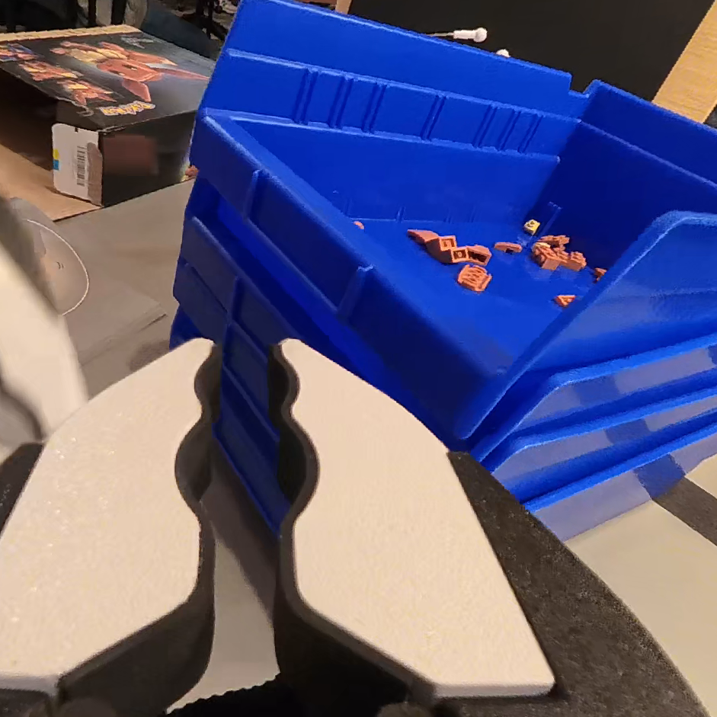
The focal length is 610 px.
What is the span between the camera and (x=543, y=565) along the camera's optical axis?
8.2cm

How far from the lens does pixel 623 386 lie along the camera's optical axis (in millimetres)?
221

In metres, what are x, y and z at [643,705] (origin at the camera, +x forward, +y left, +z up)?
(0.067, -0.028, -0.035)

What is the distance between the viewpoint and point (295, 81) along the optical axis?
1.002 feet

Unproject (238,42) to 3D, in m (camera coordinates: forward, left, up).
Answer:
(0.280, 0.058, 0.143)

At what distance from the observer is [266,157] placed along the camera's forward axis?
26.0 cm

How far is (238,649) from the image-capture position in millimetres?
271

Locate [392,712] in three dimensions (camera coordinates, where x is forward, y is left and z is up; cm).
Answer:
(6.1, -0.3, -3.5)

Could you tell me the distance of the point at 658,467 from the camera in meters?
0.361

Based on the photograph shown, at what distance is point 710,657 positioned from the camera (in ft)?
1.176

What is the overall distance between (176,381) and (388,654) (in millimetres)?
61

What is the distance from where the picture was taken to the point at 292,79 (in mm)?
305

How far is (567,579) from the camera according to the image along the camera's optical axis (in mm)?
81
